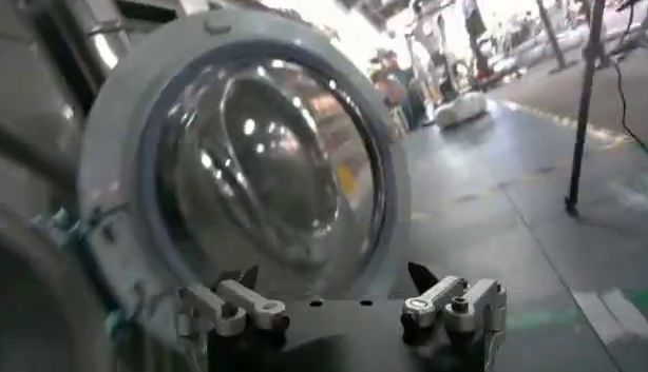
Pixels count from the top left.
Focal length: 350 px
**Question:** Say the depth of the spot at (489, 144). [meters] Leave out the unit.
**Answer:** 2.67

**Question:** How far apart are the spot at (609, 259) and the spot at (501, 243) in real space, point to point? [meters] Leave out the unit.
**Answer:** 0.34

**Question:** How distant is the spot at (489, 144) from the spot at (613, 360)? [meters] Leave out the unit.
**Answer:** 2.25

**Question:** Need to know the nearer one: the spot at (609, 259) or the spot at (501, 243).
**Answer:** spot at (609, 259)

